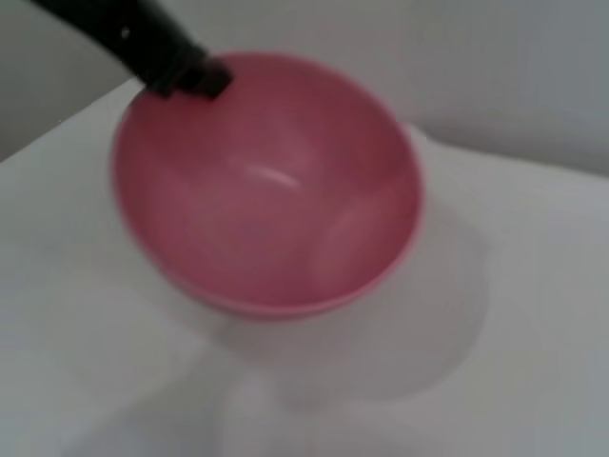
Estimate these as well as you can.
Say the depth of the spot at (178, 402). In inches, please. 14.0 in
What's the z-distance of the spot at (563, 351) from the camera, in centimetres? 35.3 cm
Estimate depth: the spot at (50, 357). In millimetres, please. 384 mm
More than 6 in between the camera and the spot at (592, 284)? Yes
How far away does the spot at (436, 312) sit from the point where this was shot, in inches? 15.2 in
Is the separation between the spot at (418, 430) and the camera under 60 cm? Yes
